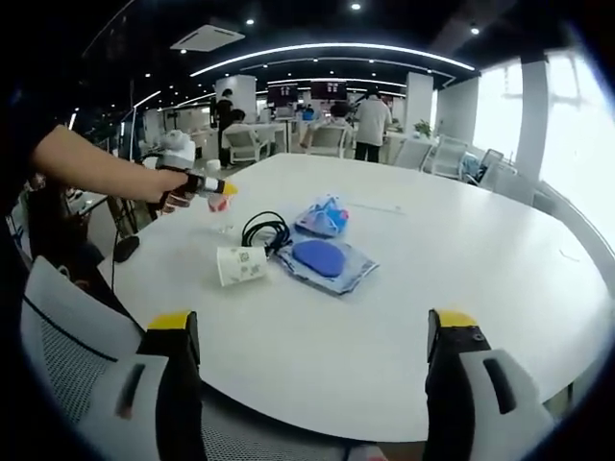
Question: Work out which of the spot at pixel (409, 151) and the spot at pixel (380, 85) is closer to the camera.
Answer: The spot at pixel (409, 151).

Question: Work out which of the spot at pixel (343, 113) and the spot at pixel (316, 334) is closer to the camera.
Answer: The spot at pixel (316, 334).

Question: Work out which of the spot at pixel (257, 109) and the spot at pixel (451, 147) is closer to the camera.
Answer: The spot at pixel (451, 147).

